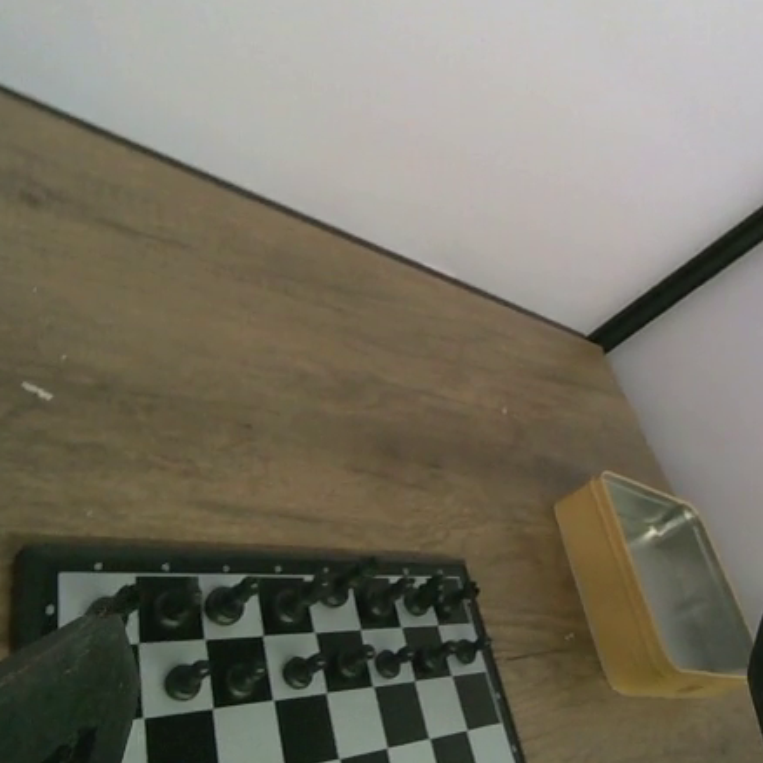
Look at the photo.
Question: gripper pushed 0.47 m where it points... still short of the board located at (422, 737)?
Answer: Nope.

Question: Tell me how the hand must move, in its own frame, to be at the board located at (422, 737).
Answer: 0.010 m left; 0.254 m down; 0.191 m forward.

